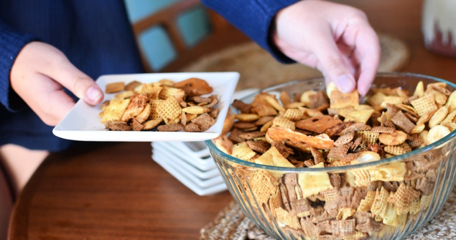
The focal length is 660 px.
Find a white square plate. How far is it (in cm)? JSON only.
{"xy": [96, 129], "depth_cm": 56.1}
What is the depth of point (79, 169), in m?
0.735
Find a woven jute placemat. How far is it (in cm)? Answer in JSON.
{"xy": [278, 72], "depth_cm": 100.6}
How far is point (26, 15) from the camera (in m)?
0.814
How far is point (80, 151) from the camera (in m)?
0.779
